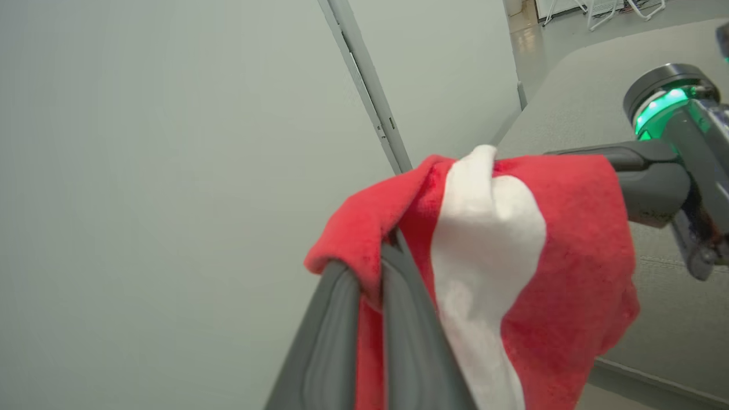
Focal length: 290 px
The distance between the lens and point column 356, row 86 is 27.4in.
From the viewpoint of this photo, point column 188, row 303 is 18.5in away.
Point column 579, row 24 sits 107.3in from the camera.
The depth at point column 82, row 220 is 14.4in.
Point column 119, row 351 lies at roughly 16.0in from the camera.
Point column 657, row 300 appears at a camera distance of 14.0in.
